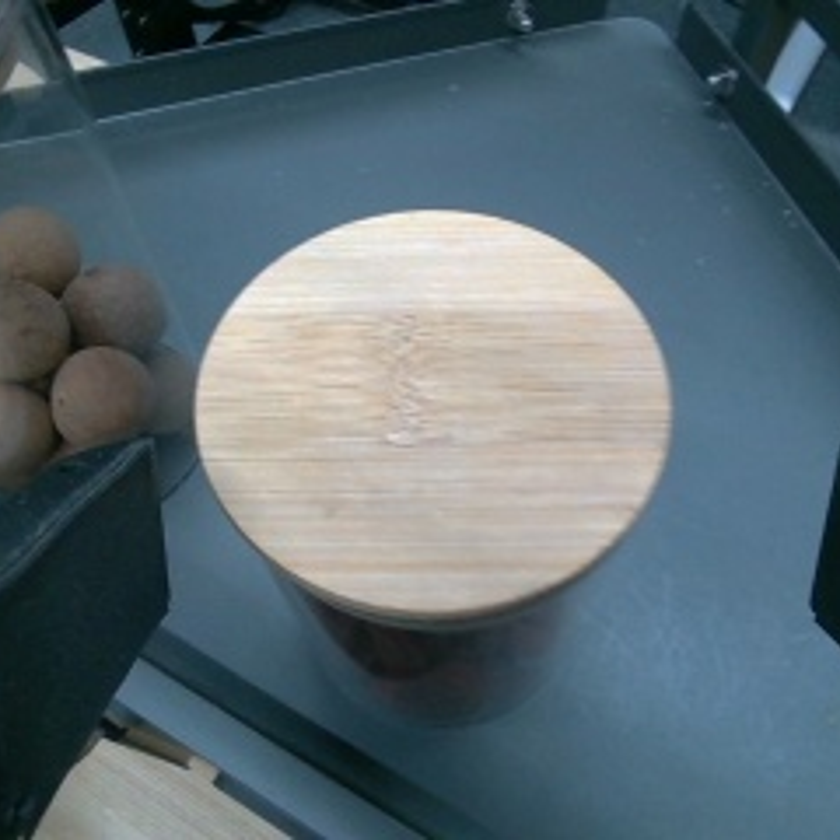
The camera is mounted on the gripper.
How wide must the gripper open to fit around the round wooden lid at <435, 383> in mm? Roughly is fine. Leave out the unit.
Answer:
65
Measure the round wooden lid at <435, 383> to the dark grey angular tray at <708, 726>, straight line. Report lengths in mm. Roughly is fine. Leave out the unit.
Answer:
109
